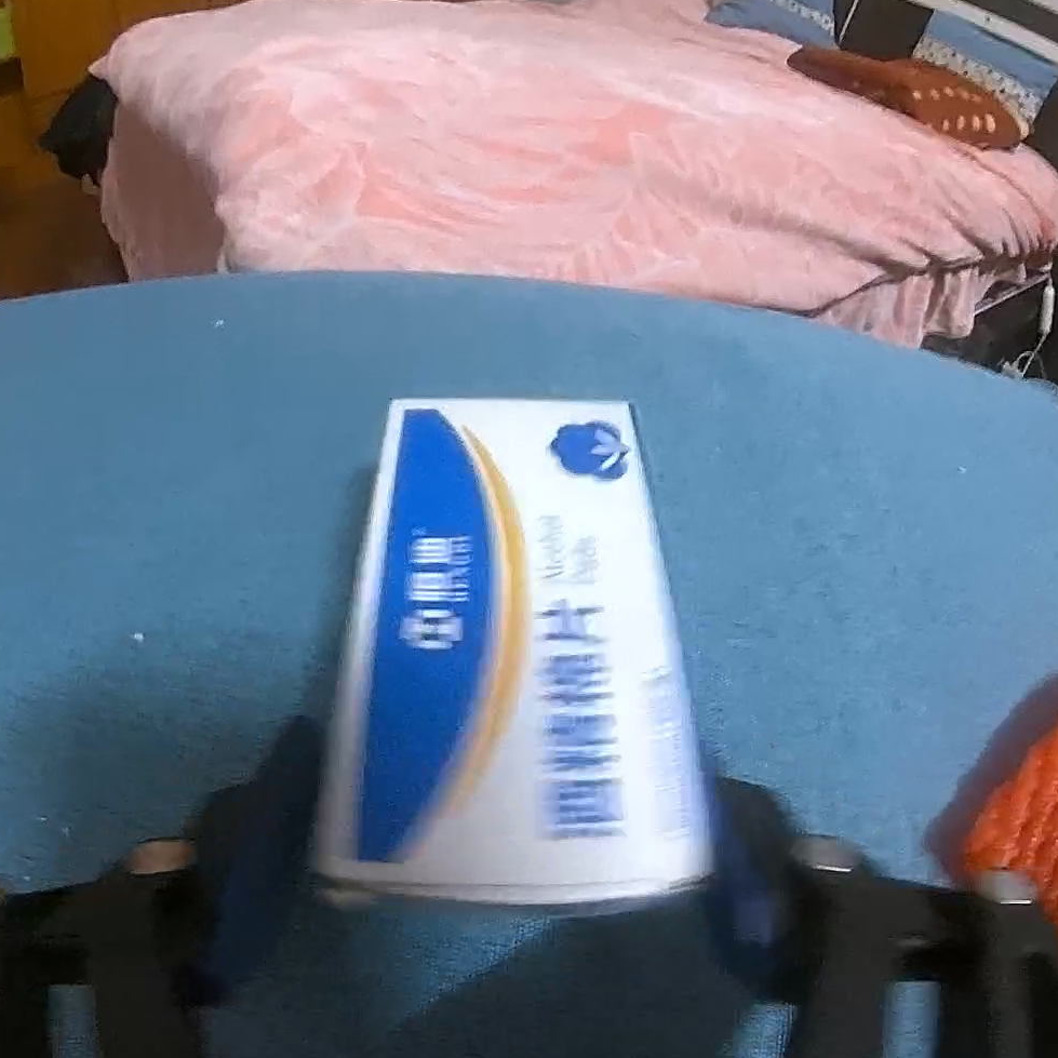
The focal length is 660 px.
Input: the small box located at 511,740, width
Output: Roughly 55 millimetres
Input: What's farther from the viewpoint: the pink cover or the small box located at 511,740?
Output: The pink cover
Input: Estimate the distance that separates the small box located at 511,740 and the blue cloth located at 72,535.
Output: Roughly 136 millimetres
